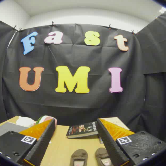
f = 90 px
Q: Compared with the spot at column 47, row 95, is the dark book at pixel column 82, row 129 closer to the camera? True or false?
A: true
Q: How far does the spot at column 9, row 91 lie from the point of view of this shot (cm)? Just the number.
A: 76.8
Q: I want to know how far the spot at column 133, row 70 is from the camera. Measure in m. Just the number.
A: 0.893
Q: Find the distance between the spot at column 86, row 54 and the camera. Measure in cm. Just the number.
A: 89.6
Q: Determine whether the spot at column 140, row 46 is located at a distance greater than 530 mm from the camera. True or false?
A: true
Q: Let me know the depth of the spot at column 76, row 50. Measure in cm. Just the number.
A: 89.5
